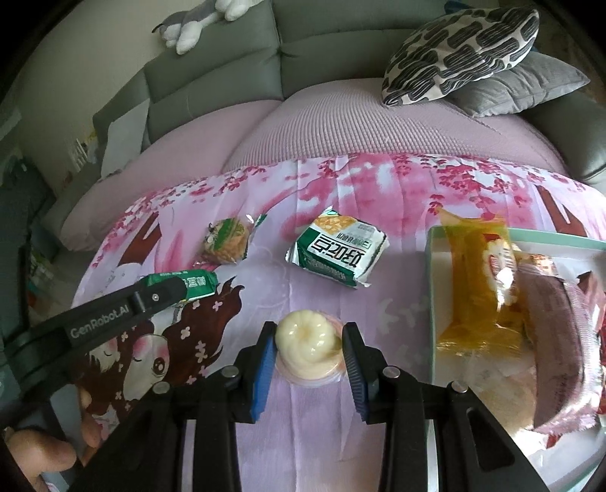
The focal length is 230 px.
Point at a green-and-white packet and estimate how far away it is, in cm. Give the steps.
Position in the image: (336, 249)
Edges: (302, 232), (376, 262)
Size in pixels = sqrt((376 - 302)**2 + (262 - 232)**2) = 80 px
Real size ~ 6.5 cm
Depth = focal length * real size / size in pixels = 230 * 6.5 / 80 = 18.7 cm
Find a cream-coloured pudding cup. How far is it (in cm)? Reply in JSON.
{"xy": [306, 342], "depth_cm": 10.6}
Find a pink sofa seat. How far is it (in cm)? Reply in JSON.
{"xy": [341, 121], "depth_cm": 35.4}
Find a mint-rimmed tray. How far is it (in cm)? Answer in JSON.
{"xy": [430, 265], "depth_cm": 14.8}
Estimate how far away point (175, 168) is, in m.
0.49
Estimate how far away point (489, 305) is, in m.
0.10
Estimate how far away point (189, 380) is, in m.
0.17
